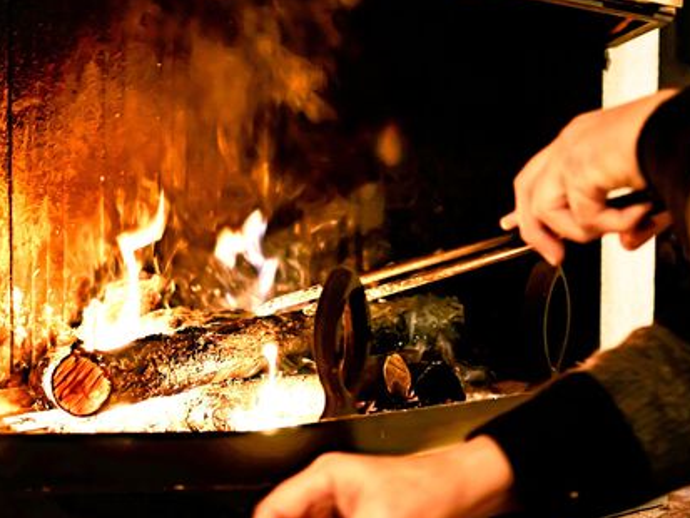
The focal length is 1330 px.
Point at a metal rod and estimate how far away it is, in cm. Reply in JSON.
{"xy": [408, 274], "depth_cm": 124.5}
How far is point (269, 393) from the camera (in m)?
1.151
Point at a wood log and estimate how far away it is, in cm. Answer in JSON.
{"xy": [167, 363], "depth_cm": 110.1}
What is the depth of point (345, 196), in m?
1.257
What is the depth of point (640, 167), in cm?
72.7
